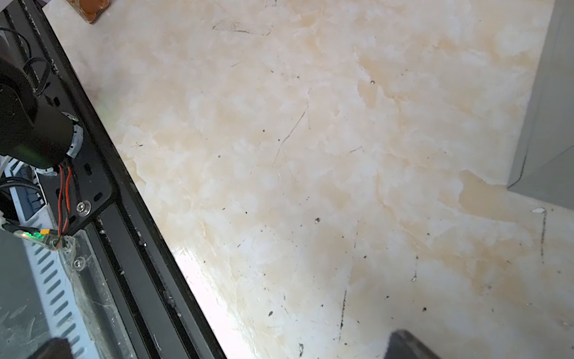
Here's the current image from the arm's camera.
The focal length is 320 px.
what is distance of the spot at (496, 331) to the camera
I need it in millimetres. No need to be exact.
238
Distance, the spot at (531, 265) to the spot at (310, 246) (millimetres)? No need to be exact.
139
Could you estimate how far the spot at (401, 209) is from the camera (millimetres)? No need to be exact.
267
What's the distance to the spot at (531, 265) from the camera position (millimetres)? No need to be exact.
246
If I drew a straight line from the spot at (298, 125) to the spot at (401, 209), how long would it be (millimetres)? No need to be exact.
106
